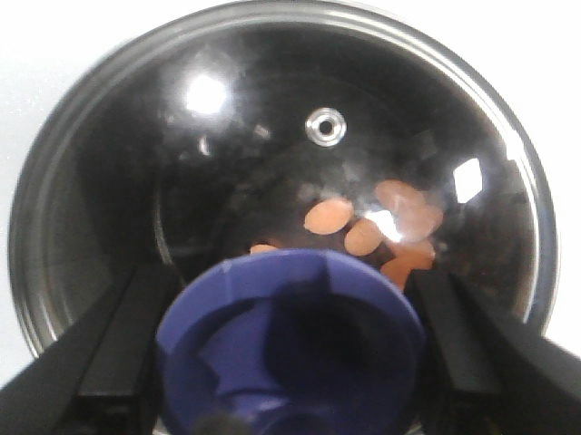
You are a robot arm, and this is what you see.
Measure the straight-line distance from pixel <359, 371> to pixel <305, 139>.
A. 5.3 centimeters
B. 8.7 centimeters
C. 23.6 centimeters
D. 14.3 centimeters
D
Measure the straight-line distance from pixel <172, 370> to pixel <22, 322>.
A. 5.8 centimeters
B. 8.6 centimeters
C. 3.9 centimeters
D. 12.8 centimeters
B
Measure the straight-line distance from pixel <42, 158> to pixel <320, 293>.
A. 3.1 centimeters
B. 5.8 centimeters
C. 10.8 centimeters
C
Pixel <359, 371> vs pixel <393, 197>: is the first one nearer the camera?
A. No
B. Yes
B
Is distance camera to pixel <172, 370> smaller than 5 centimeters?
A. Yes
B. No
B
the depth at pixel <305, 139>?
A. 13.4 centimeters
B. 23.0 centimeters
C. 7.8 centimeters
B
